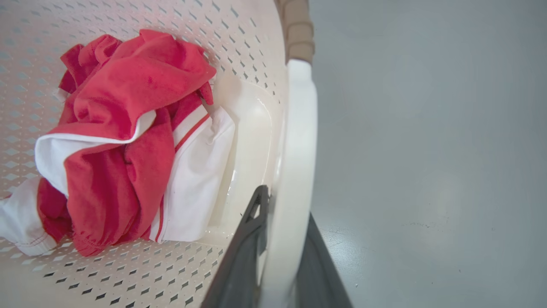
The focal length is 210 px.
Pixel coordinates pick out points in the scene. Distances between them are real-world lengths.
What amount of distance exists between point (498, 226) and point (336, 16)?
25.9cm

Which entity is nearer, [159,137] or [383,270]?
[159,137]

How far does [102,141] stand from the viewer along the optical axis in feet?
0.463

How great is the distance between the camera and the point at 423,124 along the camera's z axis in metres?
0.203

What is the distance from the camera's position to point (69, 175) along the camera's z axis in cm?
14.2

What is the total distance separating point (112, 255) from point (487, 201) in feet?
1.132

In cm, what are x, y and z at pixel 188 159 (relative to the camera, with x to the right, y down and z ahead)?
(-7.1, 0.4, 17.9)

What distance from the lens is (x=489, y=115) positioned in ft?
0.628

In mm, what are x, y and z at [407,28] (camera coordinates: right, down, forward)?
(130, -122, 200)

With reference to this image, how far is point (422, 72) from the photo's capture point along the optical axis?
0.200 metres

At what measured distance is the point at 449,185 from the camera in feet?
0.665

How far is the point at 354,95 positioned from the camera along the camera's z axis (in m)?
0.212

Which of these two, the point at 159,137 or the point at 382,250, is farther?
the point at 382,250

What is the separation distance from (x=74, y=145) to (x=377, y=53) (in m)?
0.262

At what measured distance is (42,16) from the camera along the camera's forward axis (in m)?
0.155

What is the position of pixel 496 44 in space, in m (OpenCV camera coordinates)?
(0.209, -0.103, 0.186)

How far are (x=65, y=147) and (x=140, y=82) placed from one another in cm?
6.6

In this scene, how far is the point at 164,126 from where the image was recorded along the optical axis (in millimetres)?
165

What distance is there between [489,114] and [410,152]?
0.078m

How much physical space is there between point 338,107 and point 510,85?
0.159 m

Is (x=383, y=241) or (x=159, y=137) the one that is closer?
(x=159, y=137)
